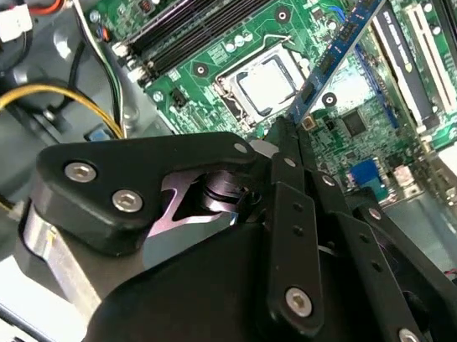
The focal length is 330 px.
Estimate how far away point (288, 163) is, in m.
0.125
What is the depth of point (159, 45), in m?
0.249
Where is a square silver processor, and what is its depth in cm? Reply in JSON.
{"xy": [265, 84], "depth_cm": 26.0}
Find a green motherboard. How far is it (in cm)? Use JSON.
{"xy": [233, 85], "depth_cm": 26.2}
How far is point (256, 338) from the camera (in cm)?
6.2
